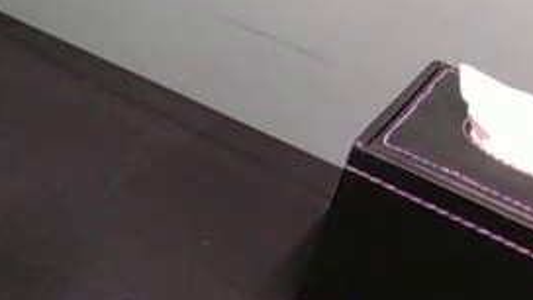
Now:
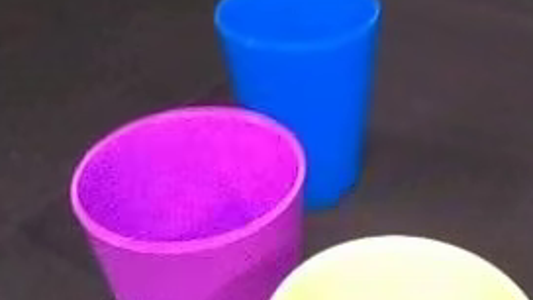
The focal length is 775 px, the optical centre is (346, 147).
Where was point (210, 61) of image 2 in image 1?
out of view
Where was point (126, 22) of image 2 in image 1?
out of view
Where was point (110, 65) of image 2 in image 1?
out of view
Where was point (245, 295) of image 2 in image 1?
out of view
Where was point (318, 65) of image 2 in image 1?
out of view
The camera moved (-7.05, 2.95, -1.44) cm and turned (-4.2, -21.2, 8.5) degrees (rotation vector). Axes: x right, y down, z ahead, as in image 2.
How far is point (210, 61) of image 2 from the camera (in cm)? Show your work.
Same point in image 1: out of view, so can't triangulate
Estimated depth ≈ 43.6 cm
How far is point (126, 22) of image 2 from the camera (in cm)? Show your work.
Same point in image 1: out of view, so can't triangulate
Estimated depth ≈ 47.9 cm
